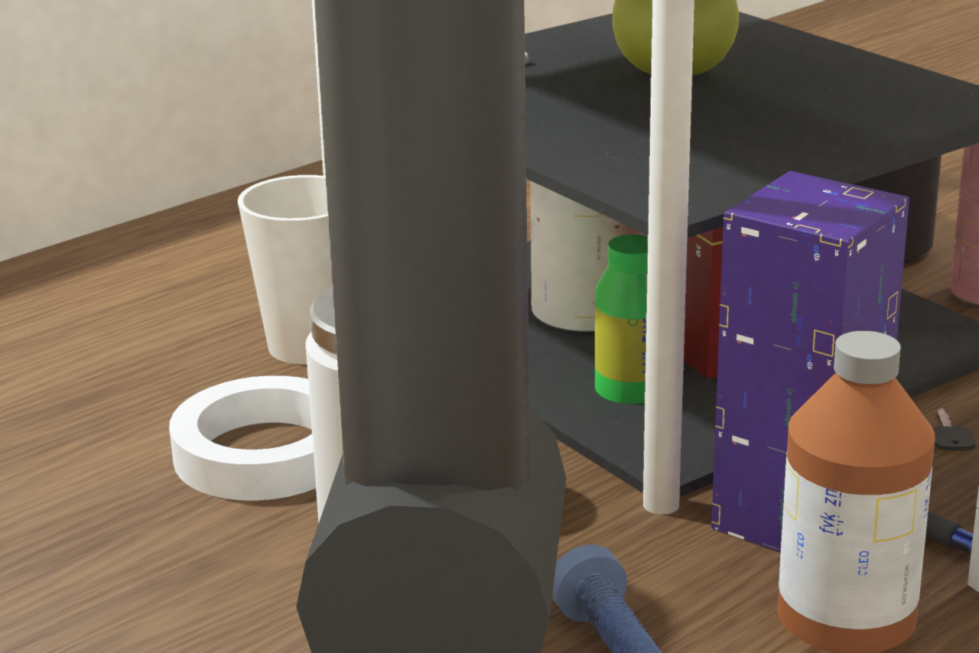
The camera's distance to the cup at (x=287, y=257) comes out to 45 in.
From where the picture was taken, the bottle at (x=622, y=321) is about 43 in away.
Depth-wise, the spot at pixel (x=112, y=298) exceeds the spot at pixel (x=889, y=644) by 15 in.
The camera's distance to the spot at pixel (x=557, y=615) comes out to 36 in.
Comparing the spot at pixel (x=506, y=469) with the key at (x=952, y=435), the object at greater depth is the key at (x=952, y=435).
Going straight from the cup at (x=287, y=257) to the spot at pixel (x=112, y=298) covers 8 in.
